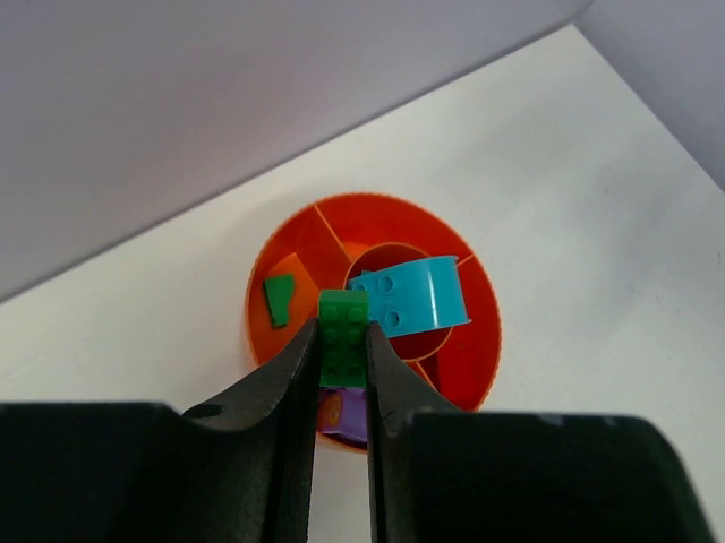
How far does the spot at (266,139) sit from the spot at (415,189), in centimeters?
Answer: It comes to 14.8 cm.
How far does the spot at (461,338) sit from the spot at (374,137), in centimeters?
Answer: It comes to 22.0 cm.
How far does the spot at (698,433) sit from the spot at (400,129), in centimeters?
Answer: It comes to 41.3 cm.
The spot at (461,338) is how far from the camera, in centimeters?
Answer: Close to 28.3 cm.
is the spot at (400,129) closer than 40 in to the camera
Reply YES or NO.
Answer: YES
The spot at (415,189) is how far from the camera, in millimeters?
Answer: About 409 mm from the camera.
